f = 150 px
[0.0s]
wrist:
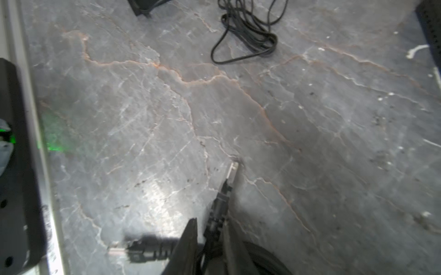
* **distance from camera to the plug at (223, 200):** 10.7cm
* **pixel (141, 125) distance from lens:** 13.6cm
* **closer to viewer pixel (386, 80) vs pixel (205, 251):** Pixel (205, 251)
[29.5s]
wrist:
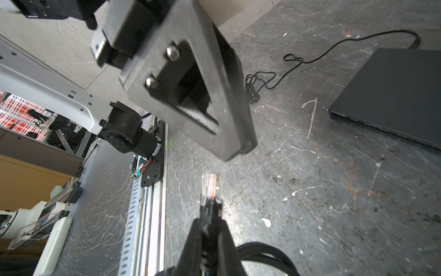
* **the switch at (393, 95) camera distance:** 17.4cm
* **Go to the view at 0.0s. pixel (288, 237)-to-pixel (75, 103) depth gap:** 4.6cm
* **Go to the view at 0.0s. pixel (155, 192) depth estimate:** 11.9cm
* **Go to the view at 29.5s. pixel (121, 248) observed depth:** 33.8cm
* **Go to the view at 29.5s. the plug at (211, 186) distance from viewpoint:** 8.6cm
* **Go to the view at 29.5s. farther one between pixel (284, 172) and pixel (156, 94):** Pixel (284, 172)
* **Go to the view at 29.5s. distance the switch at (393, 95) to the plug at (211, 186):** 23.4cm
